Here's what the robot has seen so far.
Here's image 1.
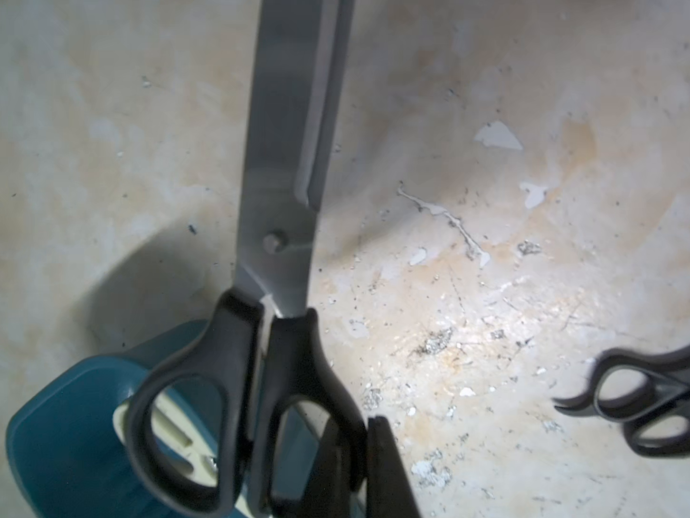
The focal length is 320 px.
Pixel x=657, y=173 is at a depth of 13 centimeters.
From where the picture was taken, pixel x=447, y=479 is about 19 centimeters away.
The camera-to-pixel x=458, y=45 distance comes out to 13 centimeters.
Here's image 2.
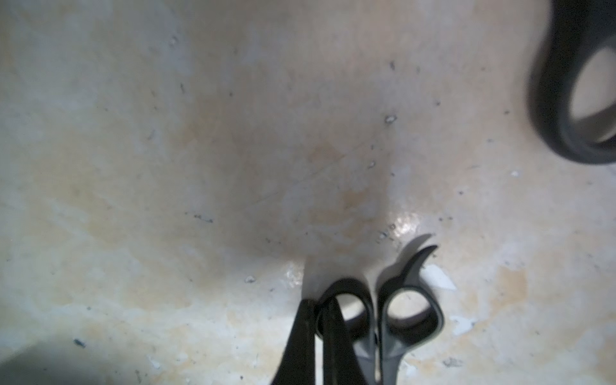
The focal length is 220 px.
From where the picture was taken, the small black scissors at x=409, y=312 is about 9 centimeters away.
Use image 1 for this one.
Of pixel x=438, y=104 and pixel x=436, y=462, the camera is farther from pixel x=436, y=462.
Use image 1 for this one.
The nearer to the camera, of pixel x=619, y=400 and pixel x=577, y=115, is pixel x=577, y=115.
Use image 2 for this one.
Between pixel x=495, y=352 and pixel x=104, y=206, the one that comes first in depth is pixel x=104, y=206.
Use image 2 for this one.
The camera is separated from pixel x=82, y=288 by 9 centimeters.
